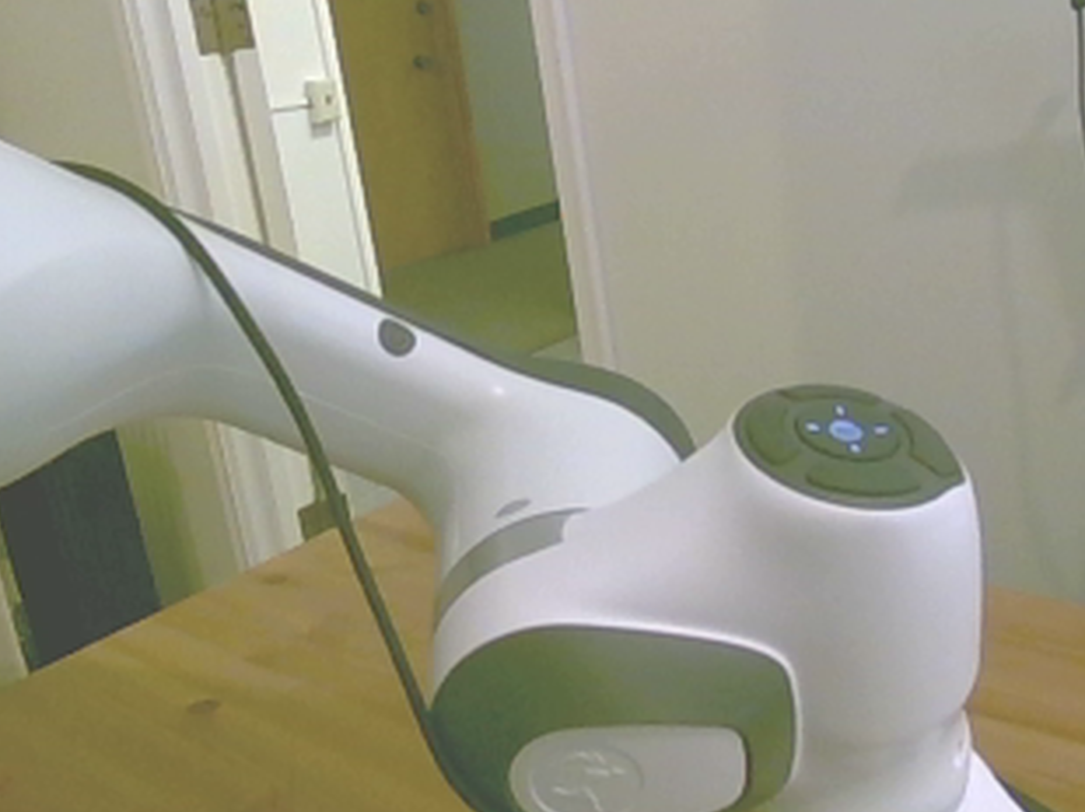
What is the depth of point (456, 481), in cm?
48.9
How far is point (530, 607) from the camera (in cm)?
40.1
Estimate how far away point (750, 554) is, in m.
0.395
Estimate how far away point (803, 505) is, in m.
0.388
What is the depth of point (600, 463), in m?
0.463
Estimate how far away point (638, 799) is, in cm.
40.4
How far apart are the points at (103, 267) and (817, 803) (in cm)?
26.8
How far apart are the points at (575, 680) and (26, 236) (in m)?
0.189
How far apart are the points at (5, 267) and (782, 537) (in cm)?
21.7
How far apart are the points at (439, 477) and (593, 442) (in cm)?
6.3
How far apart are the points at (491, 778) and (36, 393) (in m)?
0.167
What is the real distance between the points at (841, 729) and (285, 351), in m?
0.216
